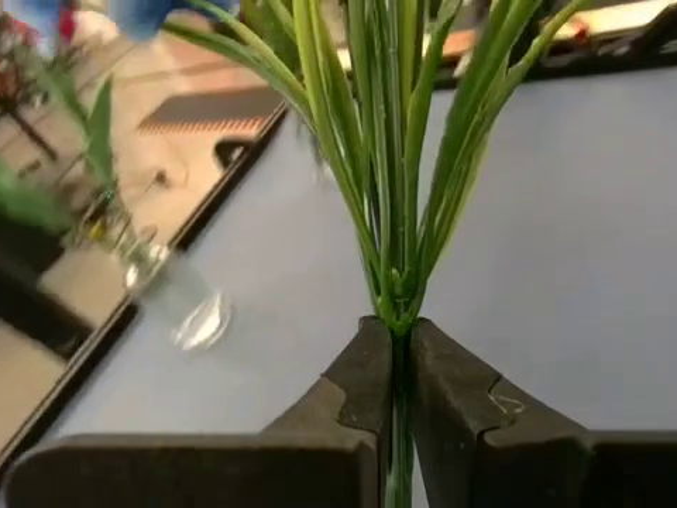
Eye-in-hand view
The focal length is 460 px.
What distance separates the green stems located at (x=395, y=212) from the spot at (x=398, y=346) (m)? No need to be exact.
~0.03 m
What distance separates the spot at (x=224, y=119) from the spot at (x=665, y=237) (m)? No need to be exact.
~2.97 m
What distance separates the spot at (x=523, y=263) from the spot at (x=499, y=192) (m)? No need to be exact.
~0.10 m
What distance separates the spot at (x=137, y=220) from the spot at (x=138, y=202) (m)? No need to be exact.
~0.20 m
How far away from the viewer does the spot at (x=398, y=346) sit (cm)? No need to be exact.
~9 cm
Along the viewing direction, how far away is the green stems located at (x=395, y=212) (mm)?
~102 mm
